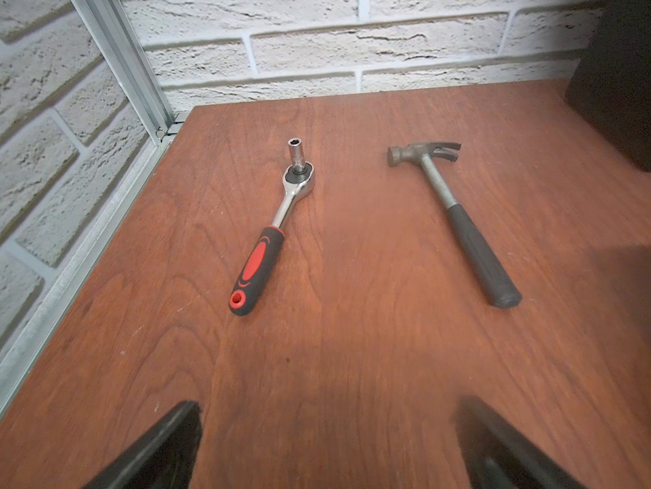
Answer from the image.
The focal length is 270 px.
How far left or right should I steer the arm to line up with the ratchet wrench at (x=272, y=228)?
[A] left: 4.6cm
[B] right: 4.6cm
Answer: A
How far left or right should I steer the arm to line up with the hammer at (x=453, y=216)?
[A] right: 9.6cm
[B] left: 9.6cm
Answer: A
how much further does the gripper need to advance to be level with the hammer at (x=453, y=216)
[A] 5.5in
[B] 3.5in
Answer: A
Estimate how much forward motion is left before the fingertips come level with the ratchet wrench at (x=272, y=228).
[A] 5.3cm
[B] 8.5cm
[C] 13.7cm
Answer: C
